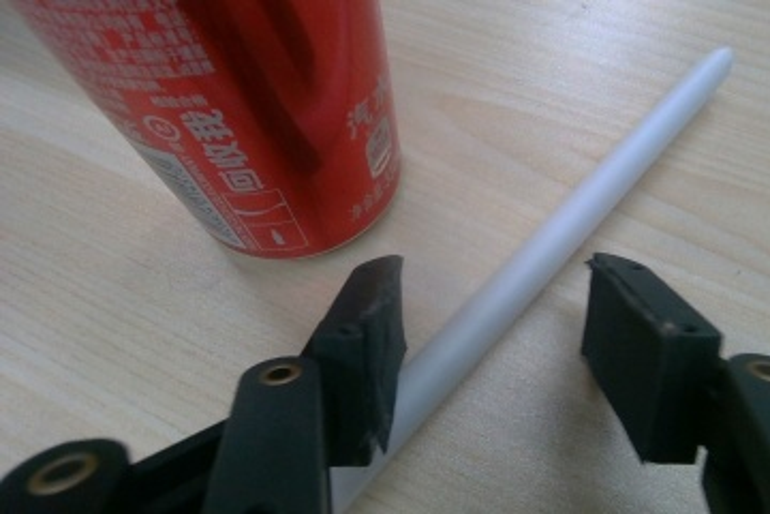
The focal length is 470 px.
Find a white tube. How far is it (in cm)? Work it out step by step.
Position in the image: (452, 354)
Edges: (510, 260), (542, 288)
Apparent span = √((542 - 510)² + (288 - 260)²) = 43 px
Physical span ≈ 1.0 cm
Depth = focal length × physical span / apparent span = 470 × 1.0 / 43 = 10.9 cm
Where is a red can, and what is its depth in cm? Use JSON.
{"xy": [238, 84], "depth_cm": 6.9}
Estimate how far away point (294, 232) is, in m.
0.104
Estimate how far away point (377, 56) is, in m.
0.090
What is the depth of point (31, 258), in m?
0.121
